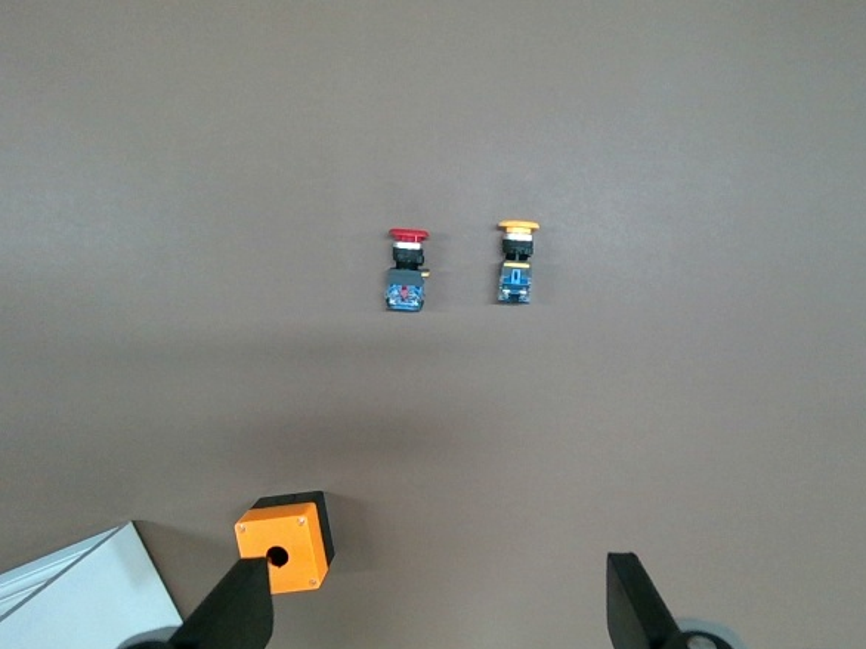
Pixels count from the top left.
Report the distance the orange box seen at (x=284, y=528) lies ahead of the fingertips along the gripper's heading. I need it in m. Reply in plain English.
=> 0.370 meters forward.
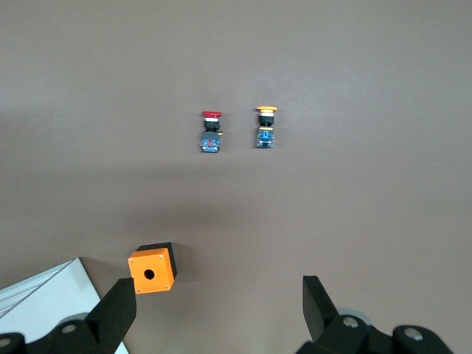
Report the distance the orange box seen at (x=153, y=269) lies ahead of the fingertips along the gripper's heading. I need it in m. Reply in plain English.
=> 0.376 meters forward.
